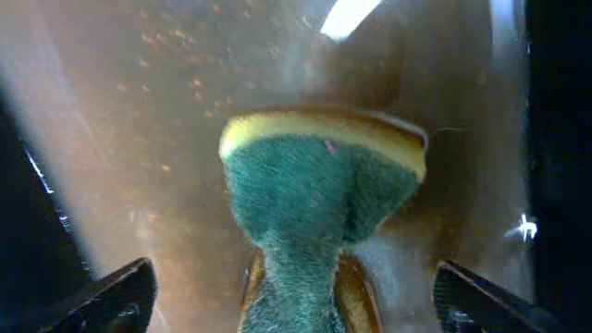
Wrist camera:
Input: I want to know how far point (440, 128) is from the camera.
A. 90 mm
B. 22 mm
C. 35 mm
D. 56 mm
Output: A
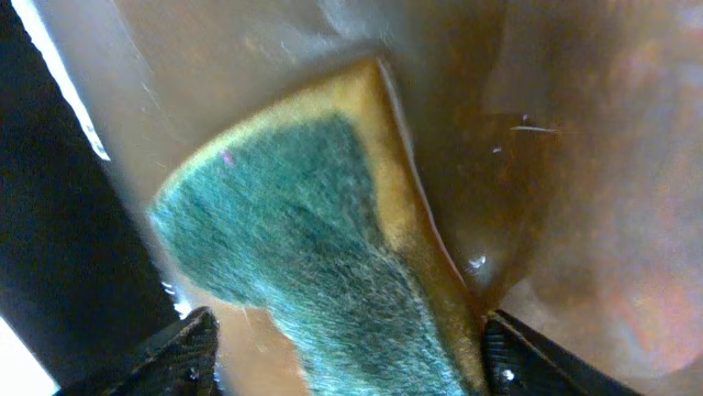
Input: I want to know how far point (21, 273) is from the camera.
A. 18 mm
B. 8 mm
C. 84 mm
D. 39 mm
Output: C
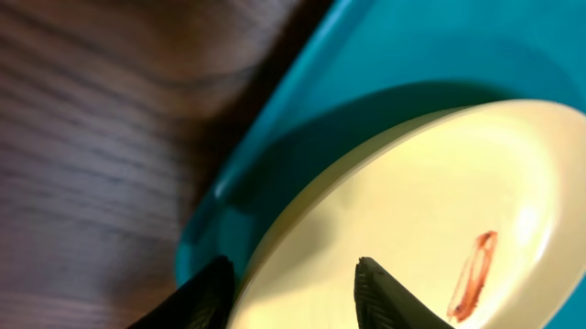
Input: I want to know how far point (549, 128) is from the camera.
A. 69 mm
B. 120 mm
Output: B
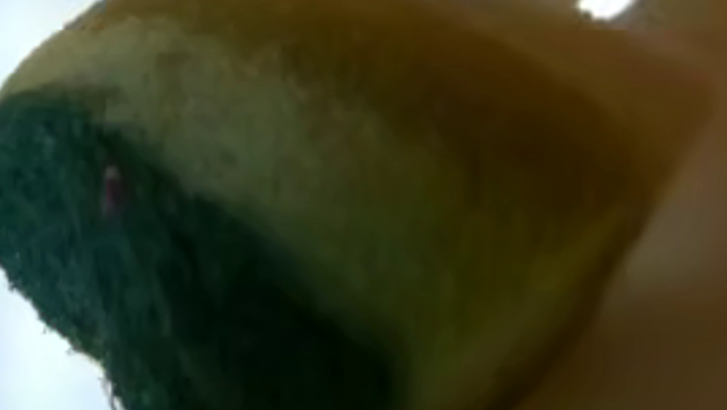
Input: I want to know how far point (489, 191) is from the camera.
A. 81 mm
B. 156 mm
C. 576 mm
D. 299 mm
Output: A
